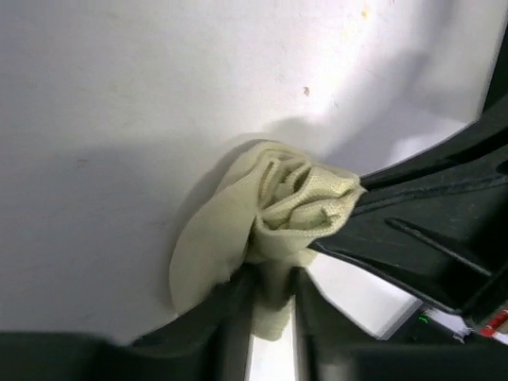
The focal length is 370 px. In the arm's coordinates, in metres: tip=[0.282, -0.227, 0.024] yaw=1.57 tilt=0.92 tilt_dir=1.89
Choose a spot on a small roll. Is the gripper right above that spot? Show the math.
Small roll: pixel (272, 209)
Where the gripper would land: (273, 273)
Error right in the picture ≈ -0.002 m
Error up in the picture ≈ 0.032 m
Picture right, in the arm's axes = (cos(yaw), sin(yaw)) = (cos(1.57), sin(1.57)) = (0.001, 1.000)
Picture up, in the arm's axes = (-sin(yaw), cos(yaw)) = (-1.000, 0.001)
Move = error right × picture right + error up × picture up = -0.002 × (0.001, 1.000) + 0.032 × (-1.000, 0.001) = (-0.032, -0.002) m
New position = tip + move = (0.282, -0.227) + (-0.032, -0.002) = (0.250, -0.229) m
Length of the move = √((-0.032)² + (-0.002)²) = 0.032 m
Lined up (within 0.02 m)? 0.032 ≥ 0.02, so no
